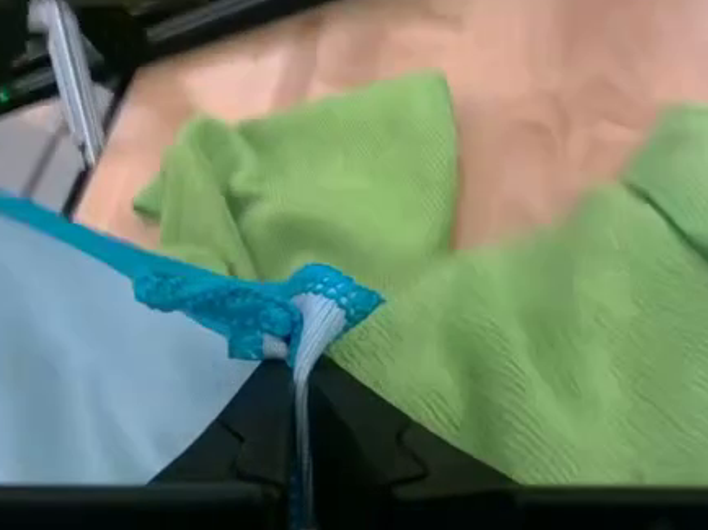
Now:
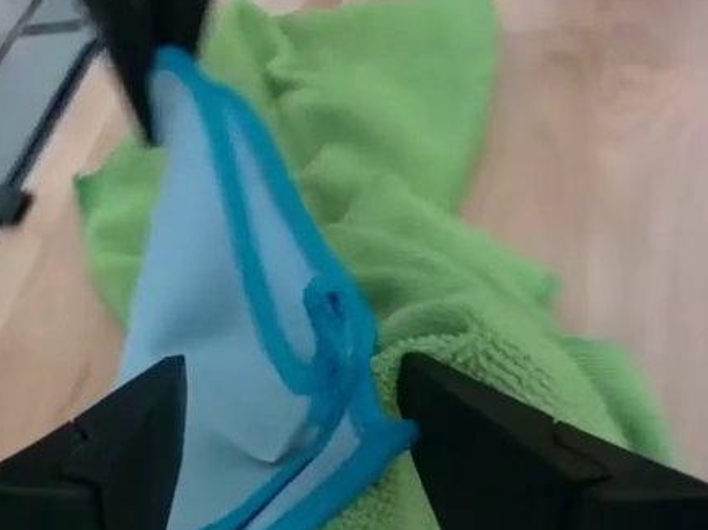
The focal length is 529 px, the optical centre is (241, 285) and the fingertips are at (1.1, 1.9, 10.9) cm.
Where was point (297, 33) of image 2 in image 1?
[262, 139]
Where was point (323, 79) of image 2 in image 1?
[285, 185]
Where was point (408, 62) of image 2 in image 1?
[368, 154]
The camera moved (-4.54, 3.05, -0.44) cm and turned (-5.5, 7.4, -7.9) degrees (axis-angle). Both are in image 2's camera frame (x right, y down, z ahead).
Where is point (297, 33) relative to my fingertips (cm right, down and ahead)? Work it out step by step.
Match in image 1: (262, 139)
Lens distortion: small
Without the rotation = (262, 139) rotated by (5.5, -7.4, 7.9) degrees = (217, 82)
Parallax in x = 217 - 297 = -80 px
Pixels from centre = 217 - 241 = -24 px
Depth = (focal length * move right - pixels from centre * move ahead) / parallax = (529 * (-4.54) - (-24) * (-0.44)) / (-80) = (-2401.66 - 10.56) / (-80) = -2412.22 / (-80) = 30.2 cm
Right of the camera = (x - centre x) * depth / focal length = (297 - 241) * 30.2 / 529 = 3.2 cm
Down from the camera = (y - centre y) * depth / focal length = (33 - 285) * 30.2 / 529 = -14.4 cm
Offset = (right, down, depth) - fingertips = (3.2, -14.4, 30.2) - (1.1, 1.9, 10.9) = (2.1, -16.3, 19.3) cm
Between the fingers? no
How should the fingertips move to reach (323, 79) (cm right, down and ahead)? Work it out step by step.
Match in image 1: (285, 185)
Lens distortion: small
Without the rotation = (285, 185) rotated by (5.5, -7.4, 7.9) degrees = (234, 134)
Parallax in x = 234 - 323 = -89 px
Pixels from centre = 234 - 241 = -7 px
Depth = (focal length * move right - pixels from centre * move ahead) / parallax = (529 * (-4.54) - (-7) * (-0.44)) / (-89) = (-2401.66 - 3.08) / (-89) = -2404.74 / (-89) = 27.0 cm
Right of the camera = (x - centre x) * depth / focal length = (323 - 241) * 27.0 / 529 = 4.2 cm
Down from the camera = (y - centre y) * depth / focal length = (79 - 285) * 27.0 / 529 = -10.5 cm
Offset = (right, down, depth) - fingertips = (4.2, -10.5, 27.0) - (1.1, 1.9, 10.9) = (3.1, -12.4, 16.1) cm
Between the fingers? no
